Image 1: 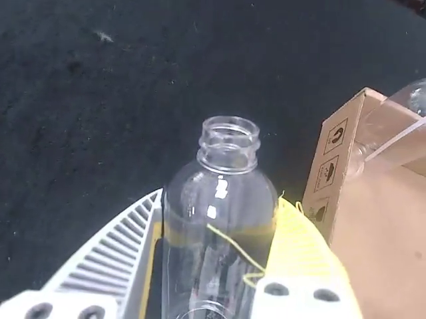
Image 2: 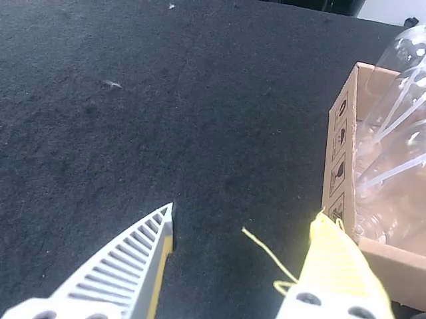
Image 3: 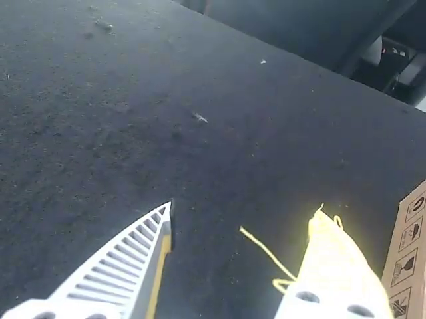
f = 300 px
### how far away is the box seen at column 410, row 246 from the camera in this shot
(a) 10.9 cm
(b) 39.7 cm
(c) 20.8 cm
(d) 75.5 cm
c

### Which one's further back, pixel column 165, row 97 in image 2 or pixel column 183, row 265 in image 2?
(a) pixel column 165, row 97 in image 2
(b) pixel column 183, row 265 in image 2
a

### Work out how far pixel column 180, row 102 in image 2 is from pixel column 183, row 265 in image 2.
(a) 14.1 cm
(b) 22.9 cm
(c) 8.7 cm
a

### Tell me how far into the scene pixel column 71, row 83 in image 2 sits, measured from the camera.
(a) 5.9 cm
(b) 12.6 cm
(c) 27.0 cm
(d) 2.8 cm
c

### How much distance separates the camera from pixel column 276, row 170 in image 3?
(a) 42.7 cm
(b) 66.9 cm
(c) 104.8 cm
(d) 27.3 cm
d

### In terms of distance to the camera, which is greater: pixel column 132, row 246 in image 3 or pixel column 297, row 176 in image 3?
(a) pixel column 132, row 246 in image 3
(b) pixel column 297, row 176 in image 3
b

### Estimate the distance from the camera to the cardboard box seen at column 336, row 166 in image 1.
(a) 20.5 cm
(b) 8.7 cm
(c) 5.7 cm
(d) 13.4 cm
a

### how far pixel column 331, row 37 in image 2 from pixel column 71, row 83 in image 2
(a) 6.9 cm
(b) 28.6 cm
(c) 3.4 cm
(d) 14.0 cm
b

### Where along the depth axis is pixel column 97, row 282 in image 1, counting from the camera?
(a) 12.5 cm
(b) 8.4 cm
b

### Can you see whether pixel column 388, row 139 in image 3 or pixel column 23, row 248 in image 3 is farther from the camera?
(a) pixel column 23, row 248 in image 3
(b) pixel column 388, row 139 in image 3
b

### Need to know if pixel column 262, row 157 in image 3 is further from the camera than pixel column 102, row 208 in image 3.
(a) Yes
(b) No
a

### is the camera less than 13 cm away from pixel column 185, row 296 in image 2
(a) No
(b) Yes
a

